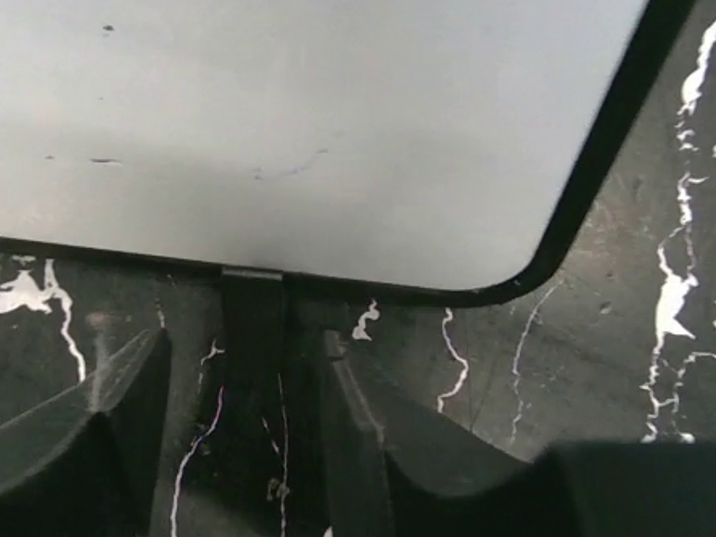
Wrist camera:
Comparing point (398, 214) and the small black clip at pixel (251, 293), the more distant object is the small black clip at pixel (251, 293).
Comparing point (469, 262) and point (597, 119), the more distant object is point (469, 262).
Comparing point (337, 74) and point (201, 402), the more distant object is point (201, 402).
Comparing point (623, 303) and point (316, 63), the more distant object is point (623, 303).
